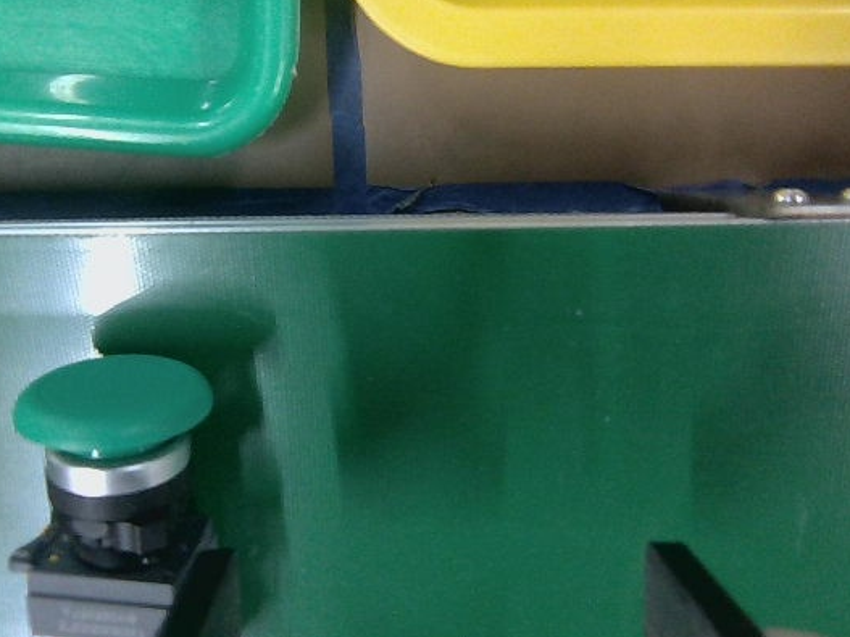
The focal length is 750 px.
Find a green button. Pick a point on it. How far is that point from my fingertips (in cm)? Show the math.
Where the fingertips would meet: pixel (437, 570), depth ≈ 16.0 cm
Green button: pixel (118, 405), depth ≈ 15.6 cm
Forward = object depth - fingertip depth = 15.6 - 16.0 = -0.4 cm
Right of the fingertips ≈ -6.7 cm
Down from the fingertips ≈ -3.6 cm
Total distance = sqrt(forward^2 + right^2 + down^2) = sqrt((-0.4)^2 + (-6.7)^2 + (-3.6)^2) = 7.6 cm
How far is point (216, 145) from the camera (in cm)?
20.0
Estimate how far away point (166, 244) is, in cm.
16.5
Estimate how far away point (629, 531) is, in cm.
17.4
